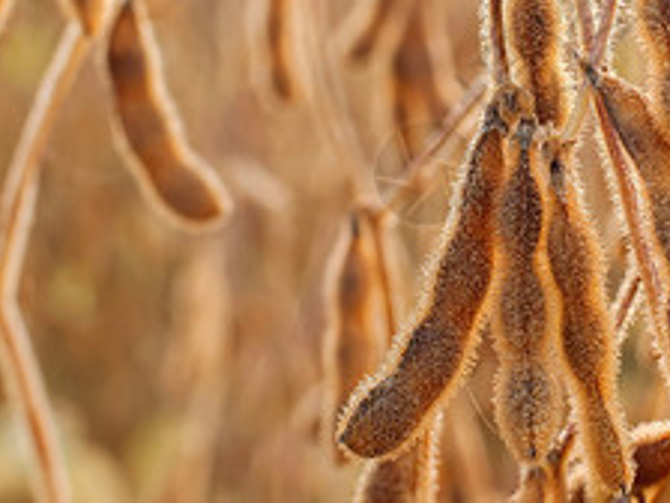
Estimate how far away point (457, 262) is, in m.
0.474
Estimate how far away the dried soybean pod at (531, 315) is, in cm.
47.1
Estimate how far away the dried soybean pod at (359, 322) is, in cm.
57.2
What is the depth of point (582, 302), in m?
0.470
